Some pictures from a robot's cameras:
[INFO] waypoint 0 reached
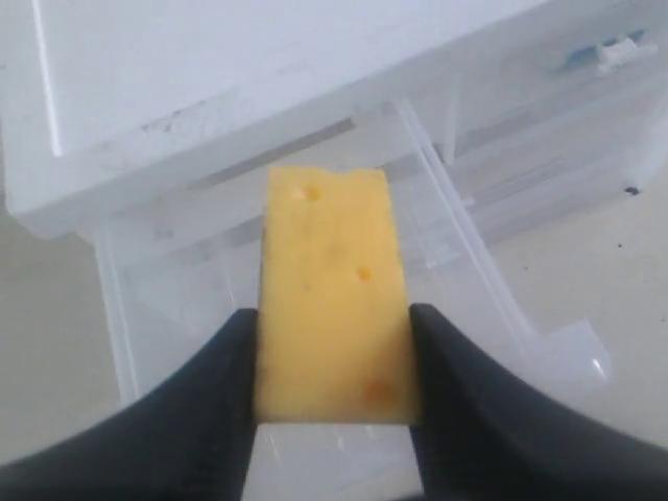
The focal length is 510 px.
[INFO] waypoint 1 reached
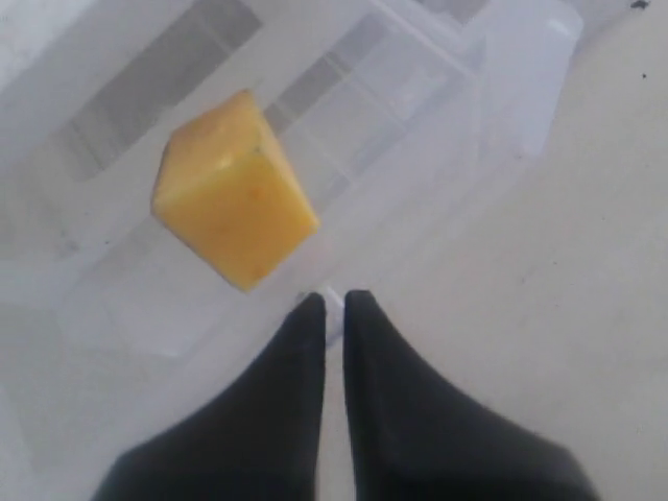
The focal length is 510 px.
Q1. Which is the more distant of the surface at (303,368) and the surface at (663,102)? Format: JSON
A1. {"result": "surface at (663,102)"}

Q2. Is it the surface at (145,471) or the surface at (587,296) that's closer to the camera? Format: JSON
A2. {"result": "surface at (145,471)"}

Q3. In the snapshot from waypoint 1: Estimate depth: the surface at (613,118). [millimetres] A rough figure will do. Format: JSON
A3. {"result_mm": 320}

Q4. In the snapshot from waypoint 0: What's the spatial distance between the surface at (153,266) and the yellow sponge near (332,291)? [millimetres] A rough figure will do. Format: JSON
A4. {"result_mm": 192}

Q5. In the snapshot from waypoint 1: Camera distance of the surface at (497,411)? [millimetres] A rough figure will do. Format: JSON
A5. {"result_mm": 284}

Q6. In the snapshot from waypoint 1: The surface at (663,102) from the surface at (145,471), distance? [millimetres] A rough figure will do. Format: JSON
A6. {"result_mm": 354}

